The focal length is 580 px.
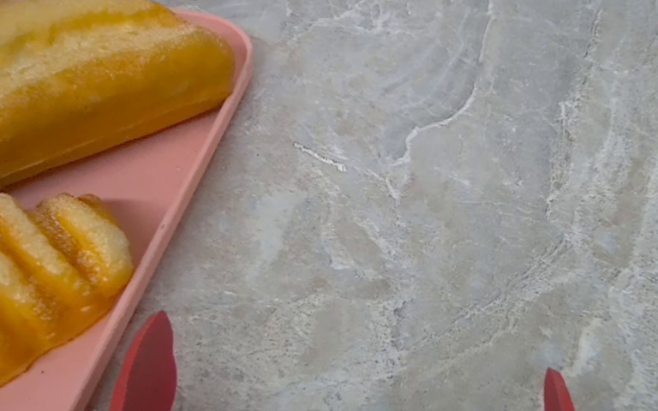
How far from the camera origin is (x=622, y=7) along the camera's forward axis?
34.3 cm

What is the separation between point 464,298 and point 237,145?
0.12m

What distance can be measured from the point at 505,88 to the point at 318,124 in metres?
0.10

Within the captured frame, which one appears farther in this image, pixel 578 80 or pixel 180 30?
pixel 578 80

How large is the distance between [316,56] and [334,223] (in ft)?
0.35

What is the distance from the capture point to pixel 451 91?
0.28 metres

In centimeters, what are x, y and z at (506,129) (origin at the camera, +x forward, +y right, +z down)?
(26.4, 8.6, -3.3)

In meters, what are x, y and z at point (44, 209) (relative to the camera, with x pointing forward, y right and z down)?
(0.202, -0.088, 0.001)

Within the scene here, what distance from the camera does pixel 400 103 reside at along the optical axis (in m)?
0.28

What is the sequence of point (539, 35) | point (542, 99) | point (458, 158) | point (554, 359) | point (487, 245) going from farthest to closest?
point (539, 35), point (542, 99), point (458, 158), point (487, 245), point (554, 359)

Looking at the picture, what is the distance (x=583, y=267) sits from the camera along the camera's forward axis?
0.21 m

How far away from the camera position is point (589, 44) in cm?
31.5

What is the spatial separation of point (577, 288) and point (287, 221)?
0.12 meters

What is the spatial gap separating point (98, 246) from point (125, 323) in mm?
24

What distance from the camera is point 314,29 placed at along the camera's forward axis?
323mm

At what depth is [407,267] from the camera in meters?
0.21

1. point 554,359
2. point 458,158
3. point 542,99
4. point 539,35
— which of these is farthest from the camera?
point 539,35

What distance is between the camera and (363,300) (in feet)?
0.68

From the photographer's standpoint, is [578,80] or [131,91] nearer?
[131,91]

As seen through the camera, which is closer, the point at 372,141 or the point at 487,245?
the point at 487,245

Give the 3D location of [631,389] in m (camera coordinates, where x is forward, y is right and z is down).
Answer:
(0.179, 0.102, 0.058)

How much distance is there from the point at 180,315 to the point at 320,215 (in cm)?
6.2

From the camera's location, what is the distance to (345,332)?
199 mm
